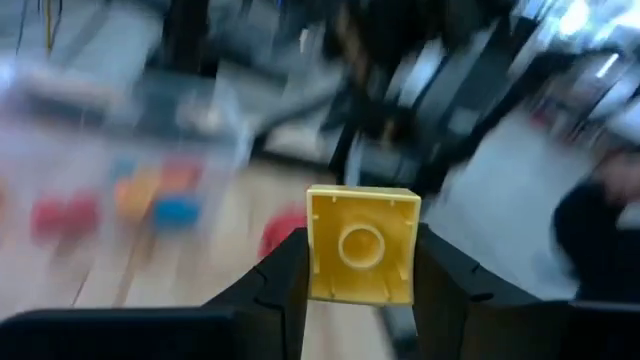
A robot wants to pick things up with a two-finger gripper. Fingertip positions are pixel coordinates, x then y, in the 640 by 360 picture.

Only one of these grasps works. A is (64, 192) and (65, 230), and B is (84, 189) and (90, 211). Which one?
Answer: A

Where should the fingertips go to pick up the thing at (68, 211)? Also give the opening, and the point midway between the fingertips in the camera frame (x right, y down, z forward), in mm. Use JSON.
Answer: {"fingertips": [[64, 226], [65, 196]], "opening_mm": 56, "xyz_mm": [-325, 35, 404]}

